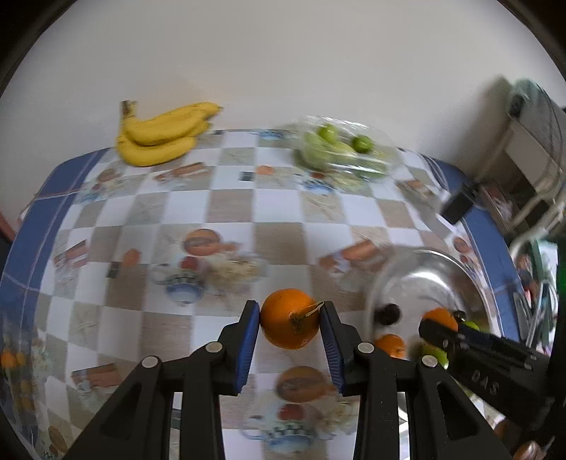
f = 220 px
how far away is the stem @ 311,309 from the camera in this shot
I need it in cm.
Close to 11.7 cm.
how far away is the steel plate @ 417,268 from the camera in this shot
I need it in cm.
Close to 26.6 cm.
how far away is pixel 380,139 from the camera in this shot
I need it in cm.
Close to 38.0 cm.
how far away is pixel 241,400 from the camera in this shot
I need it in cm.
Close to 17.5 cm.
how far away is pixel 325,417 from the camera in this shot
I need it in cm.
Close to 17.2 cm.
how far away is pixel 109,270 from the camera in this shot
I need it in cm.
Close to 22.1 cm.
